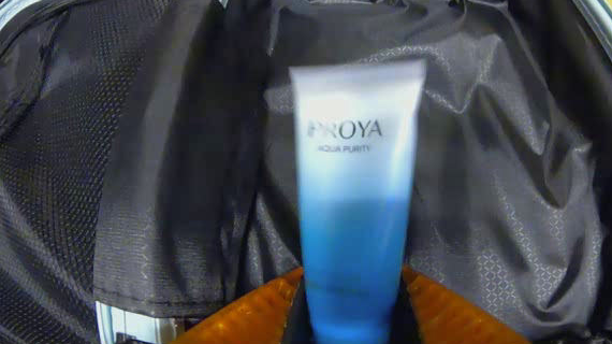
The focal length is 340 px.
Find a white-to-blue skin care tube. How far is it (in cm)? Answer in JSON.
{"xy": [363, 159], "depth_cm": 9.1}
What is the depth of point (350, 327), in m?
0.101
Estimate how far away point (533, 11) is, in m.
0.200
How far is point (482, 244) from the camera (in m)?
0.151
